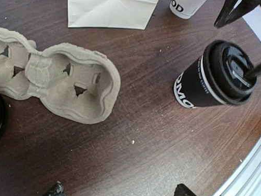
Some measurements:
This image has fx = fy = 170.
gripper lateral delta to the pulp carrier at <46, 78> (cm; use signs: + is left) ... 9.3
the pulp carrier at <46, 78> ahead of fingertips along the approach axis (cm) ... 14.0
